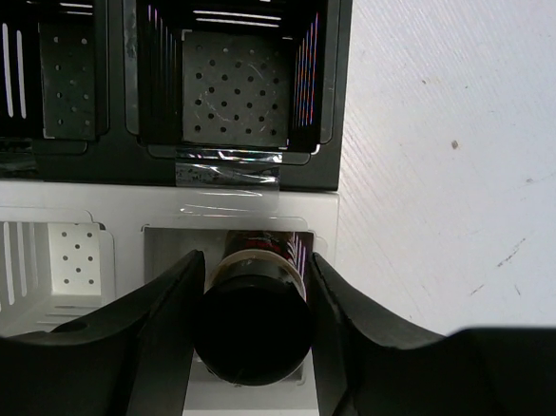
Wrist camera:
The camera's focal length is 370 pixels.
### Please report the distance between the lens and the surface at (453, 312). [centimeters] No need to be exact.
32 centimeters

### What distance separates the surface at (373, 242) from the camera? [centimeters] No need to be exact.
31 centimeters

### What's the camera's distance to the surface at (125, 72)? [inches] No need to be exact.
6 inches

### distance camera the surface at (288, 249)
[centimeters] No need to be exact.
16 centimeters

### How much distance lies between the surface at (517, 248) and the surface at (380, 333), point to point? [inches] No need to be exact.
12 inches

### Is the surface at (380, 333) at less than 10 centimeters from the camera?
yes

